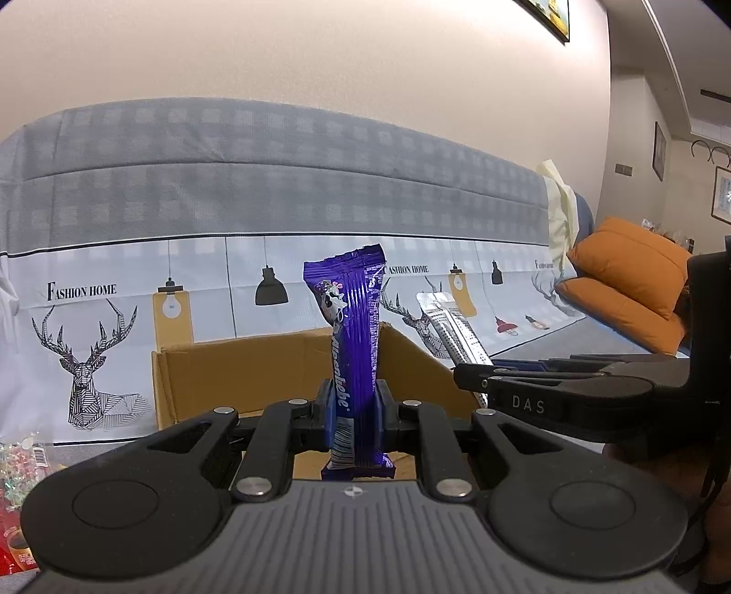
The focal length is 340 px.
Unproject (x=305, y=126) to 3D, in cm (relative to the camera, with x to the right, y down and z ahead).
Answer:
(-9.8, -34.4, 58.3)

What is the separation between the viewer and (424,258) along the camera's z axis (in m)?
0.751

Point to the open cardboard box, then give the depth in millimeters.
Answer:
(256,366), 365 millimeters

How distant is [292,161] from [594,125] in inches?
70.19

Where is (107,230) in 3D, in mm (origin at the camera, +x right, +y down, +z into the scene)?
(-400, -121, 427)

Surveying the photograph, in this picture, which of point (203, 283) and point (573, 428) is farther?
point (203, 283)

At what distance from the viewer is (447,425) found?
88 mm

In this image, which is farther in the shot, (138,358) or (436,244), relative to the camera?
(436,244)

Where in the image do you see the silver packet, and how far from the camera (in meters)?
(452,334), 0.254 meters

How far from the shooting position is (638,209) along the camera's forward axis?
208.8 centimetres

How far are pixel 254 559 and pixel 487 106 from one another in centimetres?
121.5

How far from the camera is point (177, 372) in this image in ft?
1.030

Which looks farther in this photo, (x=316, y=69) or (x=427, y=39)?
(x=427, y=39)

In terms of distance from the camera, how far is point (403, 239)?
2.388ft

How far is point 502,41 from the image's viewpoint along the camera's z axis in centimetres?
87.3

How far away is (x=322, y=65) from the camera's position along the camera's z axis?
2.173 ft

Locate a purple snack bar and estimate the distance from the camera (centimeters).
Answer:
(352,329), 12.4 centimeters

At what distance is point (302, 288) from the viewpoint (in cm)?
58.9

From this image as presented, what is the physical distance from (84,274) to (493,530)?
1.903 feet

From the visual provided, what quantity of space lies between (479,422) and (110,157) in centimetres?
61.3
